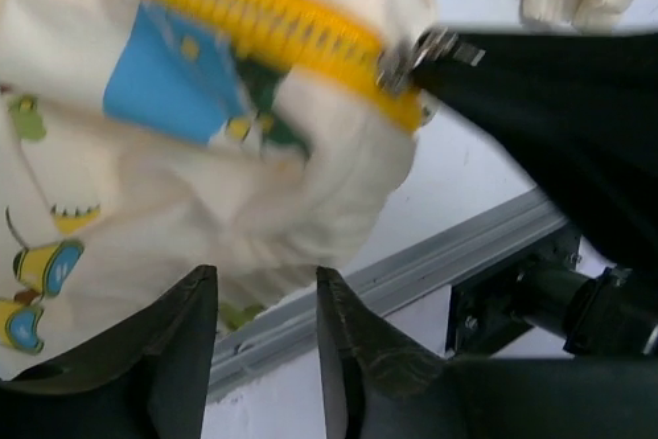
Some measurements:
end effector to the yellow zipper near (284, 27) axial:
2 cm
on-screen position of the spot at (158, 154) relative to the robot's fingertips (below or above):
above
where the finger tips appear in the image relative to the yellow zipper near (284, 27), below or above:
below
